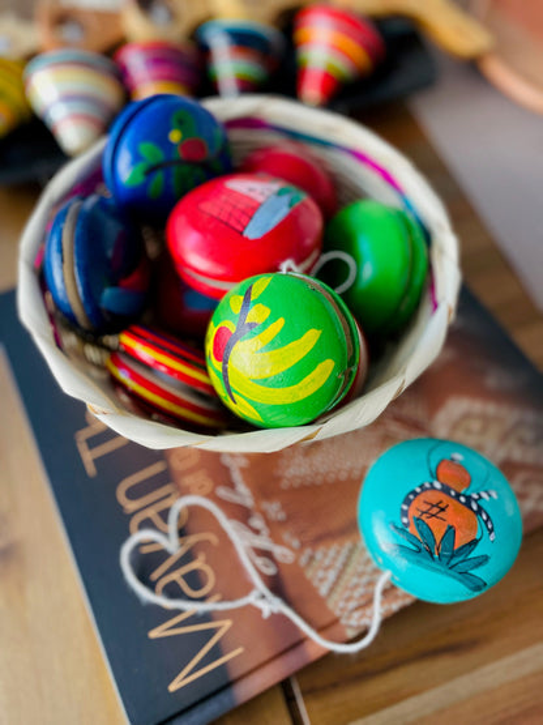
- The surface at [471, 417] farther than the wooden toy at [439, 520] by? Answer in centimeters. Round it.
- 7 cm
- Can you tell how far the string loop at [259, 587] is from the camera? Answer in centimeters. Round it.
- 33 cm
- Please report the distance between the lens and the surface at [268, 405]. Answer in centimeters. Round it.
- 30 cm
